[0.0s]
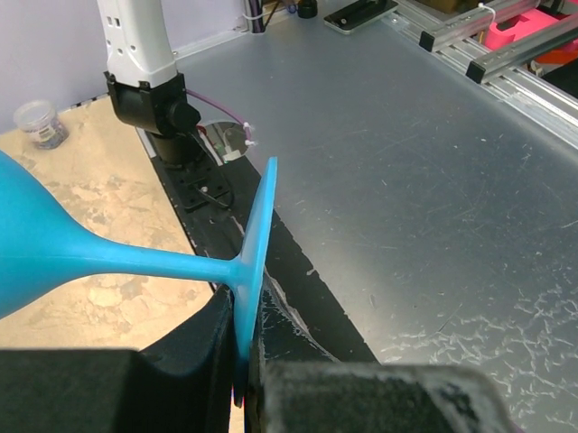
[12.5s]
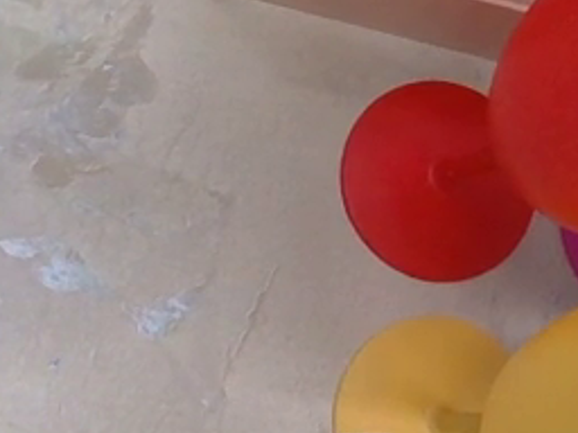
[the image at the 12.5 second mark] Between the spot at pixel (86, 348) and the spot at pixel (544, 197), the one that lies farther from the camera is the spot at pixel (86, 348).
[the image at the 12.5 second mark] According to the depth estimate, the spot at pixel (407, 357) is 36cm from the camera.
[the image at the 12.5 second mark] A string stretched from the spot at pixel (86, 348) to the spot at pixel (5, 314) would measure 3cm.
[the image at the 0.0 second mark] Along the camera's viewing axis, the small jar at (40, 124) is 58cm out.
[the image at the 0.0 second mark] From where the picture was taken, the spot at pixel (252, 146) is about 57cm away.
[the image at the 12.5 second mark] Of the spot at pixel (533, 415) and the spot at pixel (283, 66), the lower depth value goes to the spot at pixel (533, 415).
